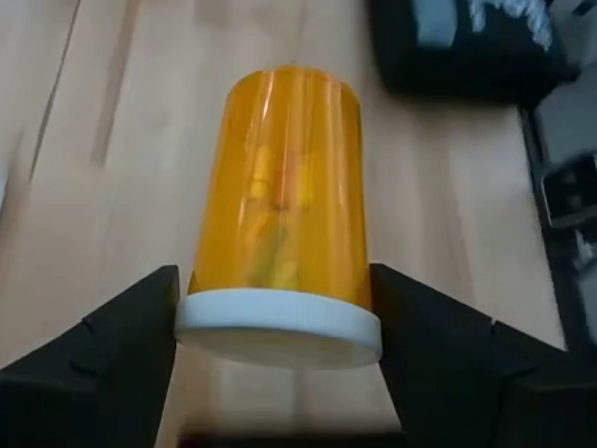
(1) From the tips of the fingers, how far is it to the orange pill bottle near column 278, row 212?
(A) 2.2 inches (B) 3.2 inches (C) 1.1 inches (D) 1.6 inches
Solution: (C) 1.1 inches
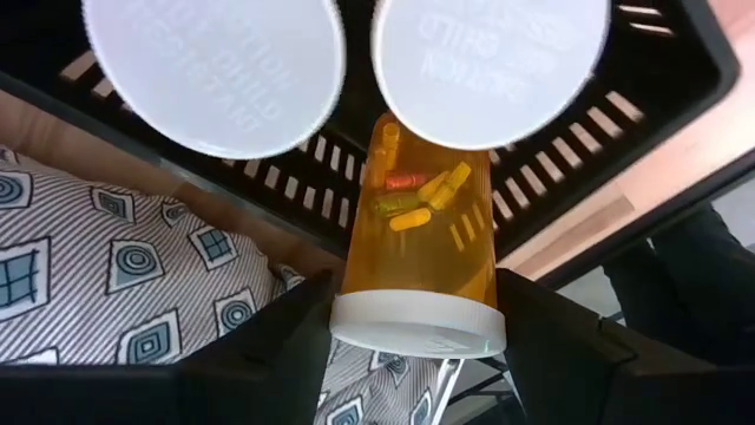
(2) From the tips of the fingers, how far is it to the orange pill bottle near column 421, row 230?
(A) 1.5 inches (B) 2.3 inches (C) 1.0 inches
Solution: (C) 1.0 inches
